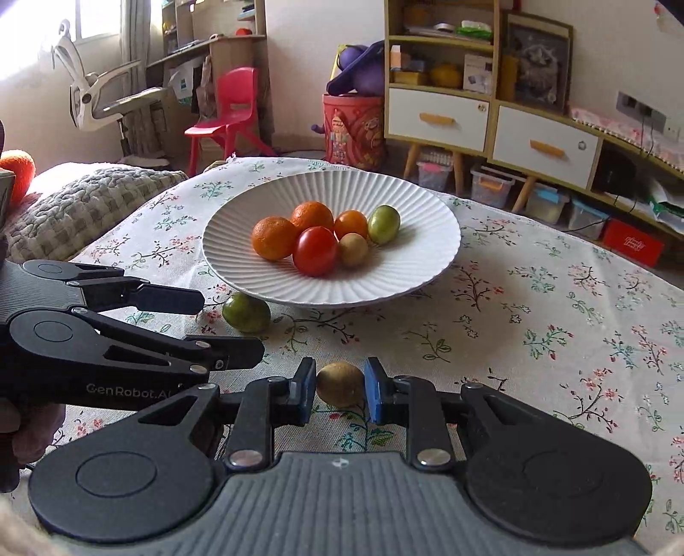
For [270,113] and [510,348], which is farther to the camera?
[270,113]

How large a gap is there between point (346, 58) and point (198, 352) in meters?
1.260

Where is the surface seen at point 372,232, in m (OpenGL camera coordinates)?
(0.027, 0.048, -0.258)

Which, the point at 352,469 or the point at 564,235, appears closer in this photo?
the point at 352,469

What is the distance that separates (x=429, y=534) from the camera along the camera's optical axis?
1.44 inches

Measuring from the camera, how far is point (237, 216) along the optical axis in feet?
0.893

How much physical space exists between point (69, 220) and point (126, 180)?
0.113 metres

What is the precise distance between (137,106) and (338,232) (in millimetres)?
1638

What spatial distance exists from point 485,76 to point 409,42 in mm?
290

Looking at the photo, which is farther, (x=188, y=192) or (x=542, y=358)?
(x=188, y=192)

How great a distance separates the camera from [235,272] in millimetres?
208

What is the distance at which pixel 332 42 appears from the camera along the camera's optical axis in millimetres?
1126

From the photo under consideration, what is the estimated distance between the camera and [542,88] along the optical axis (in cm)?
82.6

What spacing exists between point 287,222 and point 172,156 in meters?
1.909

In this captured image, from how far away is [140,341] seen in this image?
11.1 centimetres

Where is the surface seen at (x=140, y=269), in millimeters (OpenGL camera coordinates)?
(-194, 21, -267)

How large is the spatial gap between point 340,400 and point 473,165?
1.133 metres

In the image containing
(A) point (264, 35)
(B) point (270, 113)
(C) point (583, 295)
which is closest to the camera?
(C) point (583, 295)

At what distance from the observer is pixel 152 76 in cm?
141.0

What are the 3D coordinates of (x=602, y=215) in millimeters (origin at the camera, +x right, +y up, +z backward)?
(942, 270, -824)

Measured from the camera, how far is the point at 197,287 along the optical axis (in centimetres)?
24.5

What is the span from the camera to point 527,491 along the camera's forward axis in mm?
41

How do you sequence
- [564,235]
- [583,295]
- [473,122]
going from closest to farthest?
[583,295] → [564,235] → [473,122]
